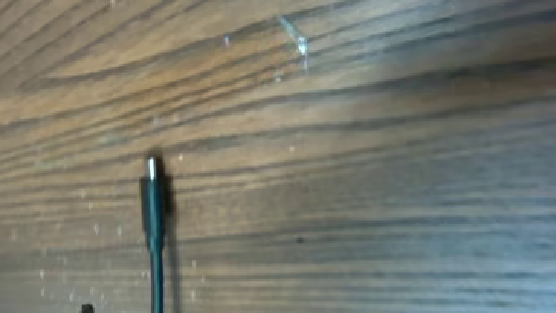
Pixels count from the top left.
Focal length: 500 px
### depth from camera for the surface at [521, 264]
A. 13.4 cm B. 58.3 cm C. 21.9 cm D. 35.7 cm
A. 13.4 cm

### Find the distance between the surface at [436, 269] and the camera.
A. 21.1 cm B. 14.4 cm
B. 14.4 cm

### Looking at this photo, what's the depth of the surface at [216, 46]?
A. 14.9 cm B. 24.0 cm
A. 14.9 cm

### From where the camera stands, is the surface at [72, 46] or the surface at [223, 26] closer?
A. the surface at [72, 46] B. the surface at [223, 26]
B. the surface at [223, 26]

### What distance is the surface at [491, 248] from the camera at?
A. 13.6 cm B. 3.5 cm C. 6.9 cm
A. 13.6 cm

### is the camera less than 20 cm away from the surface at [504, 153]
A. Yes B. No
A. Yes

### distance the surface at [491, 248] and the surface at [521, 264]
0.8 cm.

